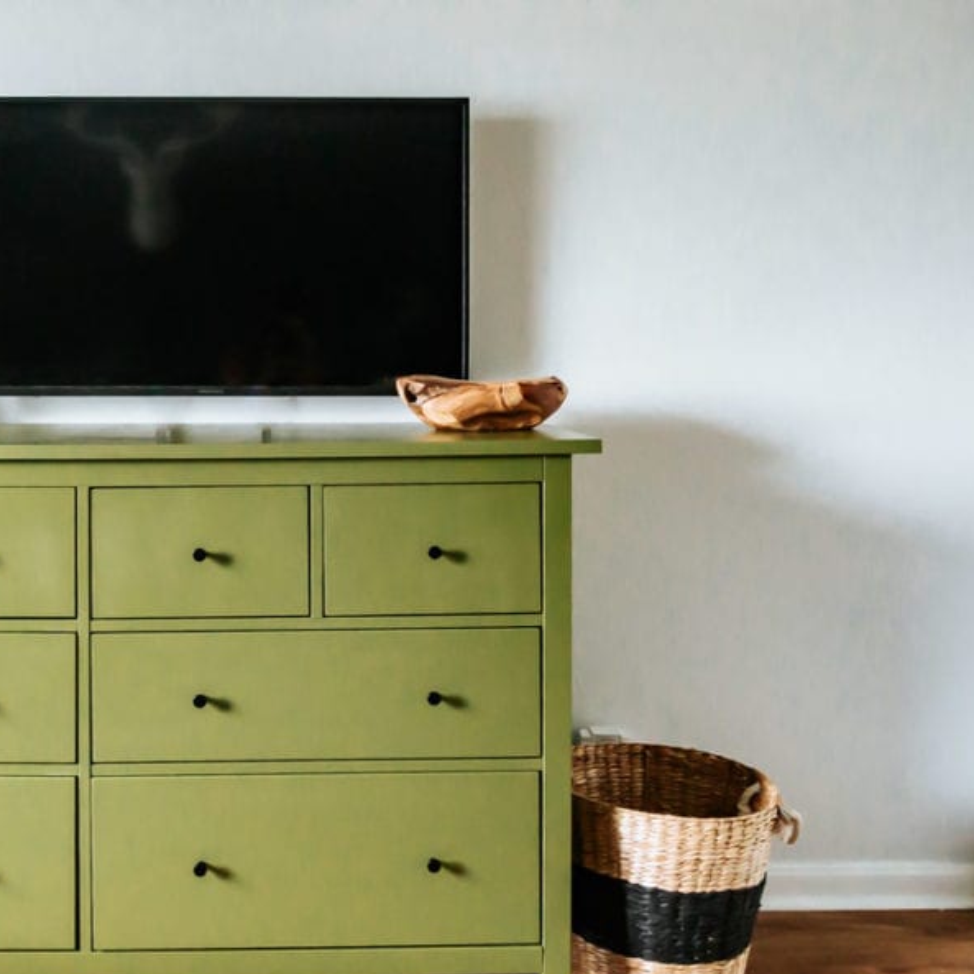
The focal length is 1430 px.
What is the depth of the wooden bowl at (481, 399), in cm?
244.7
